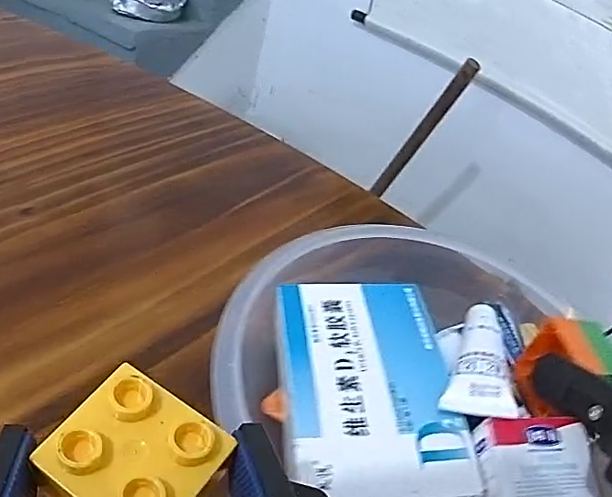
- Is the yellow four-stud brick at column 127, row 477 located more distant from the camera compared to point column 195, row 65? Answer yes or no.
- no
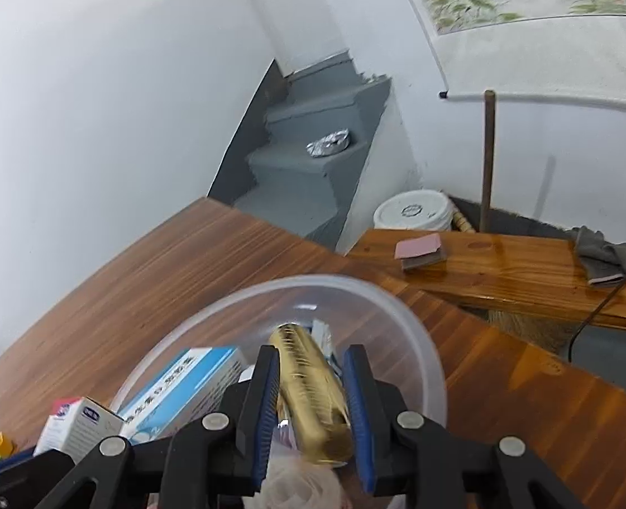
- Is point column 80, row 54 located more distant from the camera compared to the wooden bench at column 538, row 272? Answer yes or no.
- yes
